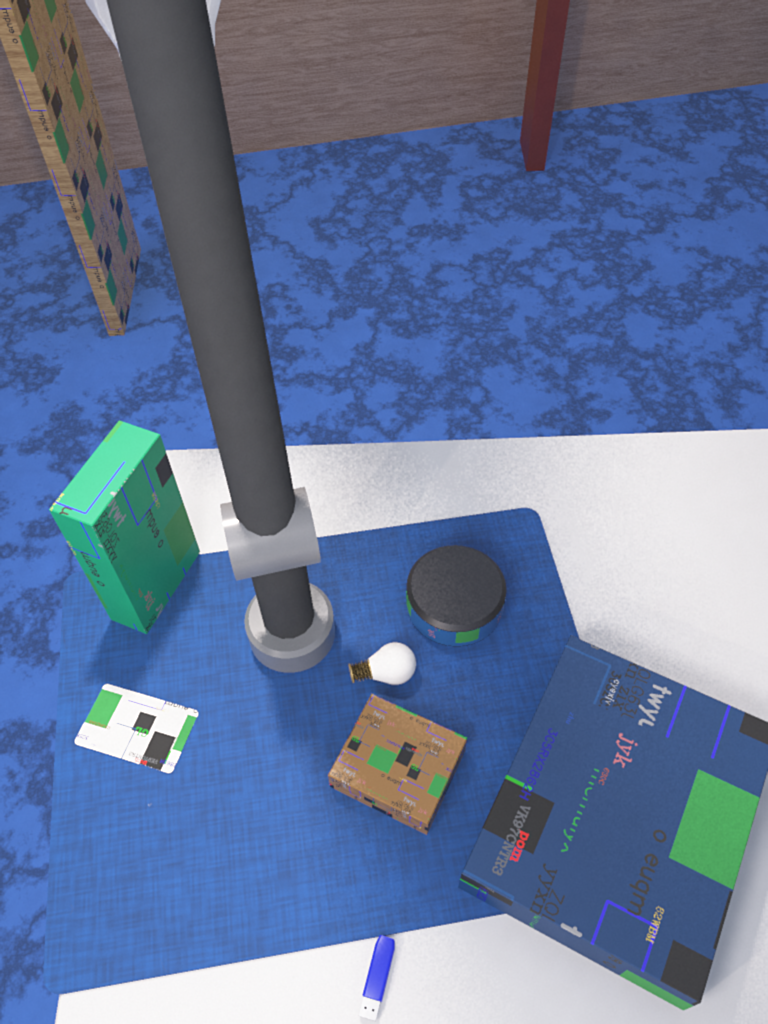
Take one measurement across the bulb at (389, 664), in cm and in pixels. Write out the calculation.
Physical size ≈ 5.5 cm
Edges: (349, 664), (415, 664)
Size in the image = 415 − 349 = 66 px
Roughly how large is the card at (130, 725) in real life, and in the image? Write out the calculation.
Physical size ≈ 8.5 cm
Edges: (90, 713), (185, 742)
Size in the image = √((185 − 90)² + (742 − 713)²) = 99 px
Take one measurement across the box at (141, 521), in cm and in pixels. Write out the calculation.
Physical size ≈ 9.9 cm
Edges: (77, 558), (182, 499)
Size in the image = √((182 − 77)² + (558 − 499)²) = 120 px
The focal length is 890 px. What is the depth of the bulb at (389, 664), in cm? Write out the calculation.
Distance from the camera = focal length × physical size / size in the image = 890 × 5.5 / 66 = 74.2 cm
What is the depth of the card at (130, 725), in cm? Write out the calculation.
Distance from the camera = focal length × physical size / size in the image = 890 × 8.5 / 99 = 76.4 cm
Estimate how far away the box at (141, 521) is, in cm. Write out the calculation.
Distance from the camera = focal length × physical size / size in the image = 890 × 9.9 / 120 = 73.4 cm
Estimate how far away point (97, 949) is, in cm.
62.5
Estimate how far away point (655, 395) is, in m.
2.186
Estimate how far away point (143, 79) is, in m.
0.402
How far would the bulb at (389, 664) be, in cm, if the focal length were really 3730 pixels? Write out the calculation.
Distance from the camera = focal length × physical size / size in the image = 3730 × 5.5 / 66 = 310.8 cm
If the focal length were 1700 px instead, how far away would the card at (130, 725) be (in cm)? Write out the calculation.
Distance from the camera = focal length × physical size / size in the image = 1700 × 8.5 / 99 = 146.0 cm
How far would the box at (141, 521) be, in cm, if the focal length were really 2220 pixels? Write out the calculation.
Distance from the camera = focal length × physical size / size in the image = 2220 × 9.9 / 120 = 183.2 cm
